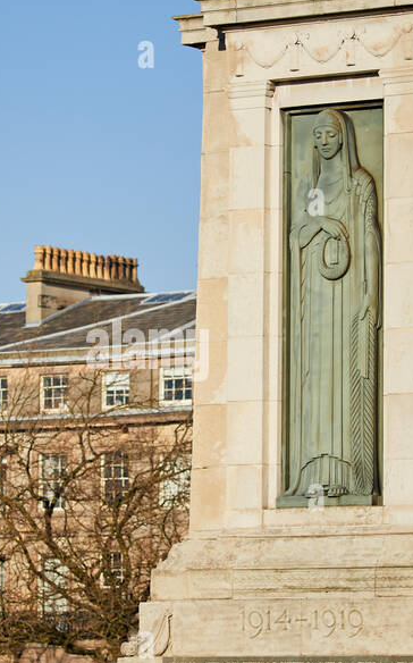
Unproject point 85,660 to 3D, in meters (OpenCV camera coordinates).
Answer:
(-3.69, 10.04, 77.30)

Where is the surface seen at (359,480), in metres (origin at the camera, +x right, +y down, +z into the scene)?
(1.41, 1.38, 23.49)

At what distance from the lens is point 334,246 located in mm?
23863

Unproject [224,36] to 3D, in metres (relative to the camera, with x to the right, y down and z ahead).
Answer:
(0.17, -2.86, 24.82)

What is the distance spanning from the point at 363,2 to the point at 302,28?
79 centimetres

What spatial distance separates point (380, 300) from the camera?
77.1 ft

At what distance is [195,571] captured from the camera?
23.9 metres

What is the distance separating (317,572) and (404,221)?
10.8 ft

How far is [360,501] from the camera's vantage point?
23426 mm

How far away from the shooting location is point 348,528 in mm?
23260

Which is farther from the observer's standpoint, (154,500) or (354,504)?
(154,500)

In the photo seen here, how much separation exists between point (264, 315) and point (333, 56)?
2.52 m

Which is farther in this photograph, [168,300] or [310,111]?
[168,300]

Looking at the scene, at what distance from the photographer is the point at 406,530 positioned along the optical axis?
2285cm

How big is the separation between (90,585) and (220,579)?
112 ft

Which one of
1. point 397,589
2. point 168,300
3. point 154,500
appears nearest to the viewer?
point 397,589

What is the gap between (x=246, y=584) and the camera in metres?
23.4

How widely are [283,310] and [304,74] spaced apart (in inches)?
88.4

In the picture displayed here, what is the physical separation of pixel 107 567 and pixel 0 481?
23.1 ft

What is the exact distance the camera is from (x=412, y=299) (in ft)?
75.9

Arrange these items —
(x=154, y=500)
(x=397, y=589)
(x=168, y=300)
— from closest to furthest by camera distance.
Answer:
(x=397, y=589), (x=154, y=500), (x=168, y=300)

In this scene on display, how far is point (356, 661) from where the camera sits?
2260 centimetres

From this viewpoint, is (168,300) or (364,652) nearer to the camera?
(364,652)
